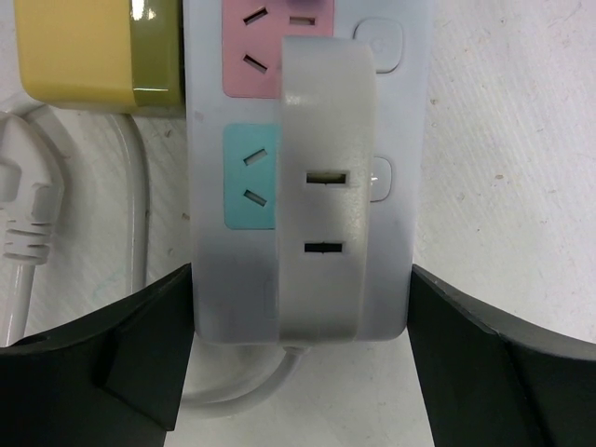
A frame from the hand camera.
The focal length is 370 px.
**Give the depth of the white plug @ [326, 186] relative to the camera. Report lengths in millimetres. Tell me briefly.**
Estimated at 102 millimetres.

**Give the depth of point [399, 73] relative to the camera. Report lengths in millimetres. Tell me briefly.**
Estimated at 112 millimetres.

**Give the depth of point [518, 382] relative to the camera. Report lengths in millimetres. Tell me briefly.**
Estimated at 68 millimetres.

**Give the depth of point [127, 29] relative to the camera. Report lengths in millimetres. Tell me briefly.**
Estimated at 105 millimetres.

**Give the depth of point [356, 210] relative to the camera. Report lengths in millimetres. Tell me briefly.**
Estimated at 105 millimetres.

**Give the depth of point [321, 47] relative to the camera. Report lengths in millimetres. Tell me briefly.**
Estimated at 99 millimetres.

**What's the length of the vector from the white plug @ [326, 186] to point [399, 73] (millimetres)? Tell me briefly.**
The distance is about 44 millimetres.

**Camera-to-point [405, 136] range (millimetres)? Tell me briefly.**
116 millimetres or so.

